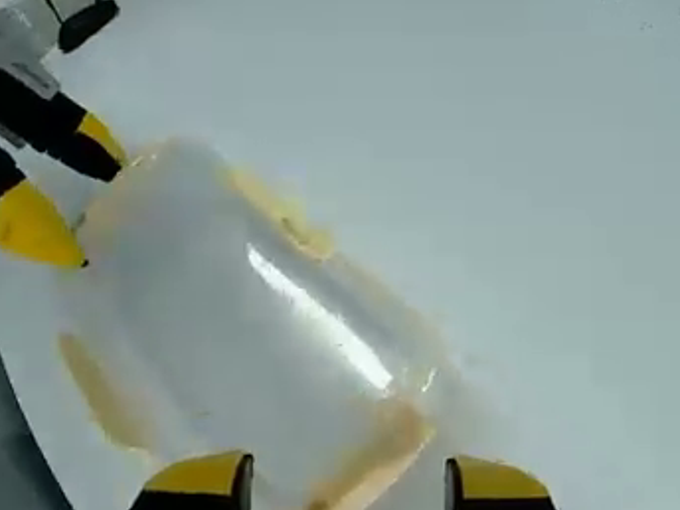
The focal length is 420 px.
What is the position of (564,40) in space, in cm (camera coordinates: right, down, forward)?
(17.6, -16.9, 26.1)

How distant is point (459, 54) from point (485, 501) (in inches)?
11.19

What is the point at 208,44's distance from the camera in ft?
1.126

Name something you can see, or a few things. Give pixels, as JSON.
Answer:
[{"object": "yellow latch", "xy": [348, 479]}]

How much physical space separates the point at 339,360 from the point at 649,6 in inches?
16.64

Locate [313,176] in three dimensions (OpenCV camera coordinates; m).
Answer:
(-0.017, -0.048, 0.254)

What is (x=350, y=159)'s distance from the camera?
254mm

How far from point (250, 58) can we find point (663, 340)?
35.9 centimetres

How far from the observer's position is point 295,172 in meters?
0.258

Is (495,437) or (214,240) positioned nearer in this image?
(495,437)

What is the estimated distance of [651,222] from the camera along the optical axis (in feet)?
0.641

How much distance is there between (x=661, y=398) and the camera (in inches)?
6.27

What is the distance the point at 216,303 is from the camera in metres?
0.234

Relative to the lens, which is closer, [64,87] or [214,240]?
[214,240]

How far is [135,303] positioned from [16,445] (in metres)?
0.177

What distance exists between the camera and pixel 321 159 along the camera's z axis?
25.8 cm

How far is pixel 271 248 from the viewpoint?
240 millimetres
